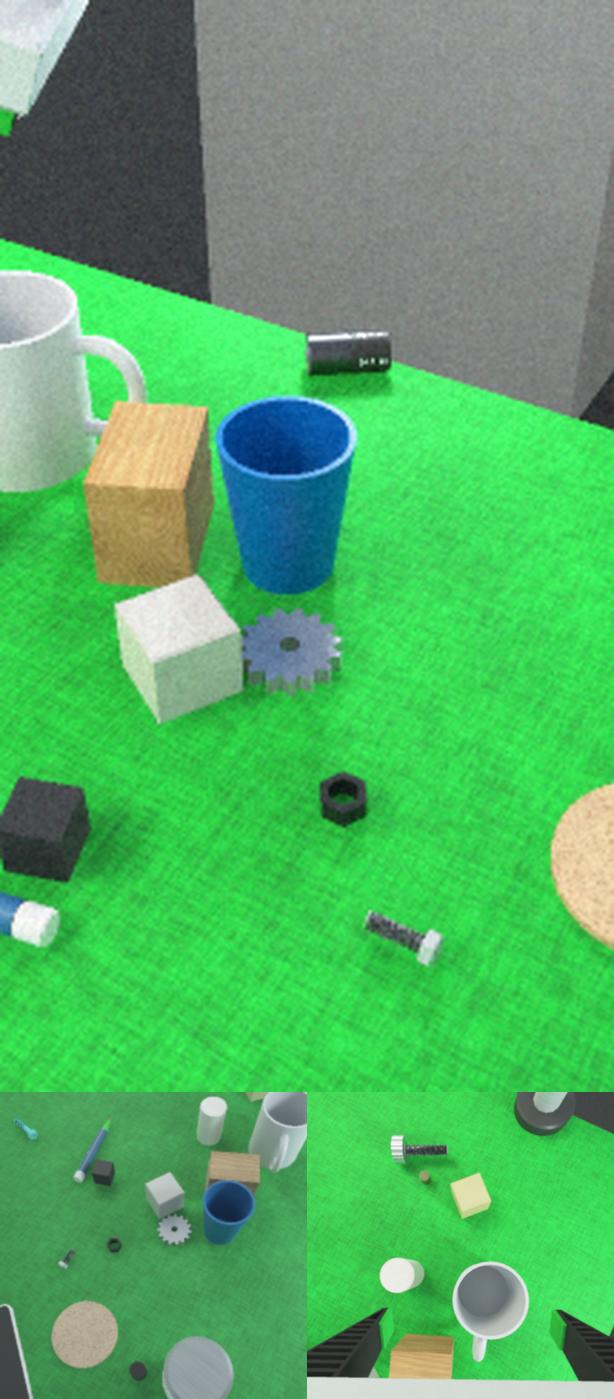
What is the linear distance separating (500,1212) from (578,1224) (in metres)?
0.12

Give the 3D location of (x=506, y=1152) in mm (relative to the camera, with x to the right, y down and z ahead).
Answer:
(73, -145, 341)

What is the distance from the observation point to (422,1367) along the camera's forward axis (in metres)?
0.25

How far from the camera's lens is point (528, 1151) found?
13.40 inches

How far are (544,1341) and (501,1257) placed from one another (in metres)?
0.13

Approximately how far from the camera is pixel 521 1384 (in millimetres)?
64

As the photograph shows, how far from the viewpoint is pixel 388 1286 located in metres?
0.26

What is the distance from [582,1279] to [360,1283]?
1.065 ft

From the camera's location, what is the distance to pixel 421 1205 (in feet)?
1.10

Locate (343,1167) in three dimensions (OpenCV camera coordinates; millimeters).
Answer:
(-182, -121, 342)

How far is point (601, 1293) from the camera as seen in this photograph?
317mm

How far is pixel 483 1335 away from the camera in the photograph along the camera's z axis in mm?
224

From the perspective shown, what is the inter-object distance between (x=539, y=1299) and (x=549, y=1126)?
255 millimetres

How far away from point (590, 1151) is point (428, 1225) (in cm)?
27.6

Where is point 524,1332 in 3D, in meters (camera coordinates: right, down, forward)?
(0.092, 0.124, 0.313)

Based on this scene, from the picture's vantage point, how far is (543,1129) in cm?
32.8

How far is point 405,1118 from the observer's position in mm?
349

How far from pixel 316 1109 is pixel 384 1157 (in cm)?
13.8
